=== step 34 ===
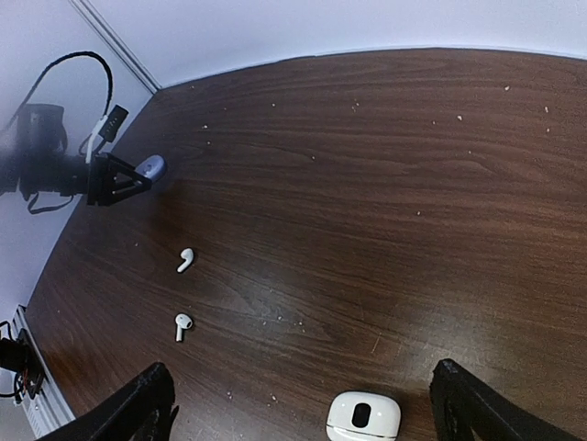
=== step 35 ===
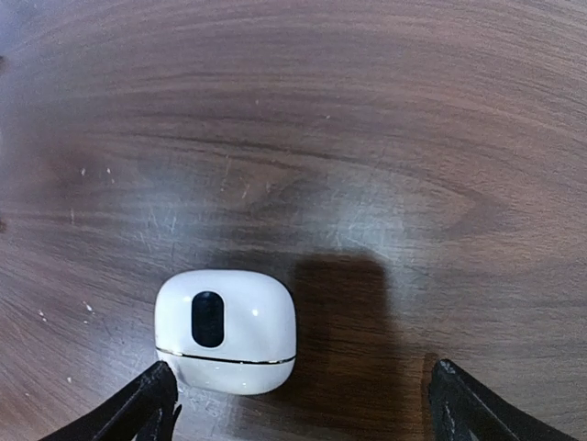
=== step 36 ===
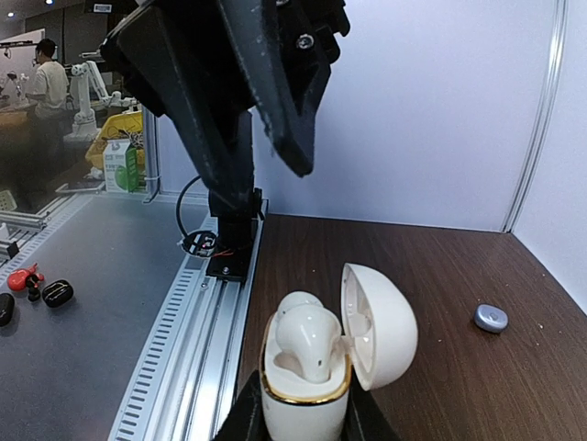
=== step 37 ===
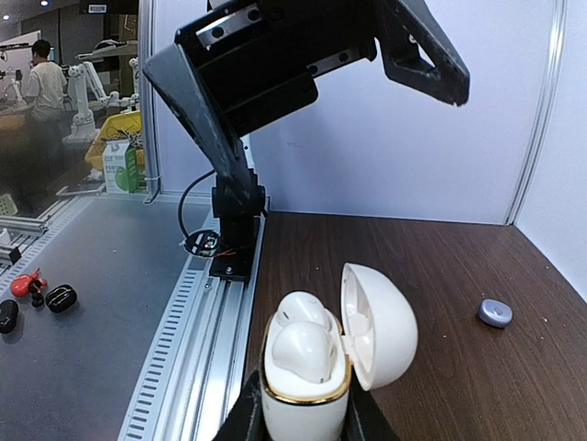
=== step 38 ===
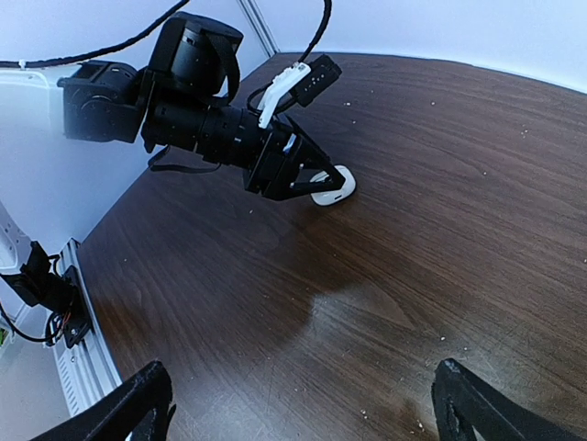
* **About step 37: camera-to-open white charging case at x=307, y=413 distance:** 6 centimetres
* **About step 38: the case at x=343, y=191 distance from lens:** 35 centimetres
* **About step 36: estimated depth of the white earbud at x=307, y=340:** 7 centimetres
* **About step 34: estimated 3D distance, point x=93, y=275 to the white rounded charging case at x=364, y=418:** 48 centimetres
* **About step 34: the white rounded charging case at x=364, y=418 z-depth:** 19 centimetres
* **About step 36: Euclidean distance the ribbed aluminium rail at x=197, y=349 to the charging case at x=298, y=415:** 35 centimetres
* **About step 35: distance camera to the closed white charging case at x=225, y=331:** 9 centimetres
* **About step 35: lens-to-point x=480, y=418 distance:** 6 centimetres
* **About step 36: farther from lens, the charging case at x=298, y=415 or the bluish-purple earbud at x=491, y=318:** the bluish-purple earbud
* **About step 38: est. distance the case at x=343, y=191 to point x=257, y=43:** 63 centimetres
